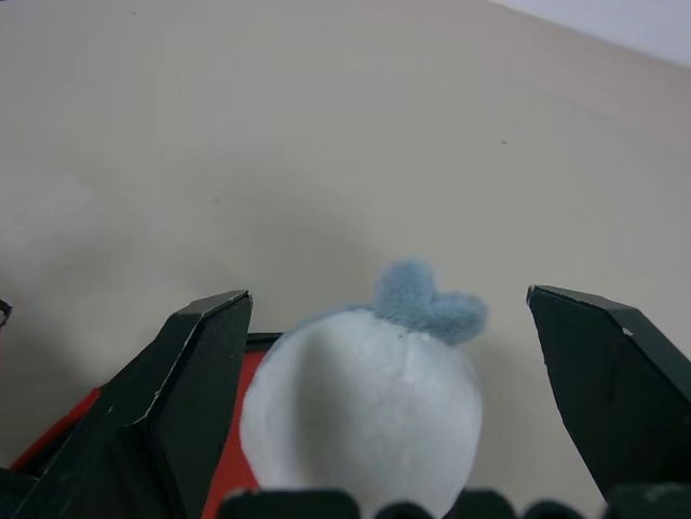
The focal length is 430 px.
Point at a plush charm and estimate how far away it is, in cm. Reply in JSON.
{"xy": [363, 406], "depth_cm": 11.5}
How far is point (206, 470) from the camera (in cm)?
7.3
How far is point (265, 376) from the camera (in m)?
0.12
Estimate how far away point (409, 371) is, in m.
0.12
